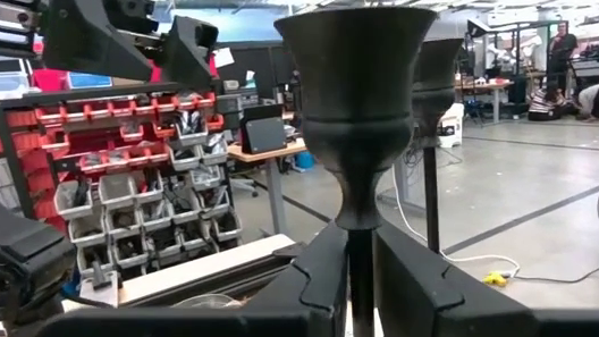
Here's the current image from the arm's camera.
Question: How far into the scene is the cup at column 352, row 56, counting from the camera (cm)? Reply in plain English.
Answer: The estimated depth of the cup at column 352, row 56 from the camera is 8.0 cm.

Question: Measure the cup at column 352, row 56 to the spot at pixel column 91, row 65, straight line. I need it in cm. Reply in plain English.
Answer: The estimated distance from the spot at pixel column 91, row 65 to the cup at column 352, row 56 is 25.7 cm.

Question: What distance is the spot at pixel column 410, row 187 from the camera at (cm)? Reply in plain English.
Answer: The z-distance from the camera to the spot at pixel column 410, row 187 is 314.0 cm.

Question: Does the spot at pixel column 2, row 317 lie farther from the camera than the spot at pixel column 171, row 49? Reply YES or NO.
Answer: YES

Question: Report the depth value at the spot at pixel column 91, row 65. I need it in cm. Reply in plain English.
Answer: The photo places the spot at pixel column 91, row 65 at a depth of 27.3 cm.

